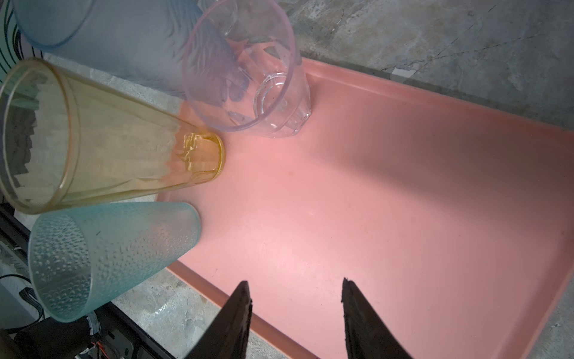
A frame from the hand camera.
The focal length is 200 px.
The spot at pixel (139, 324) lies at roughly 28.8 cm from the camera.
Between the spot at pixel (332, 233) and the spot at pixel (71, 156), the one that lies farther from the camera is the spot at pixel (332, 233).
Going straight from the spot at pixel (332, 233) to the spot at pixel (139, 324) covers 30.8 cm.
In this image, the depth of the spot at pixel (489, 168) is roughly 16.7 cm.
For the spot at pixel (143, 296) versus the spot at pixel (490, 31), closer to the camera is the spot at pixel (490, 31).
